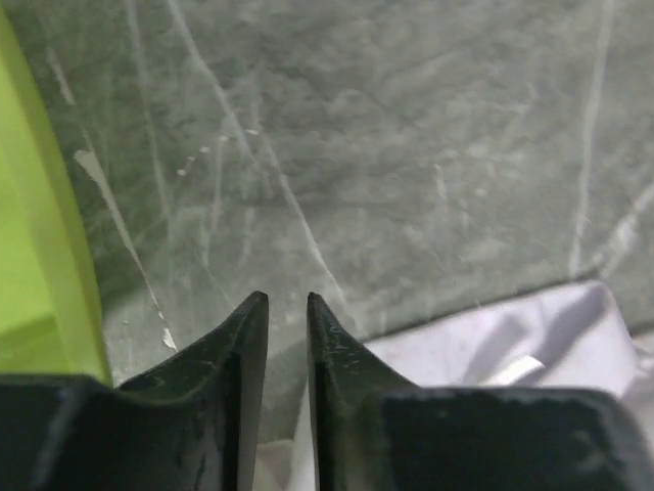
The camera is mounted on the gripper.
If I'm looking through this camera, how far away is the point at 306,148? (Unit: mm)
about 186 mm
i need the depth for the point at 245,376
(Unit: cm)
about 9.2 cm
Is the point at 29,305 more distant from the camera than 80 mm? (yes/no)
yes
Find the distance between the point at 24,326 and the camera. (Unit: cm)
about 17.9 cm
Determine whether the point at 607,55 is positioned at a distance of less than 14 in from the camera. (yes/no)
yes
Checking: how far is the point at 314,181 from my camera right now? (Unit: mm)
about 191 mm
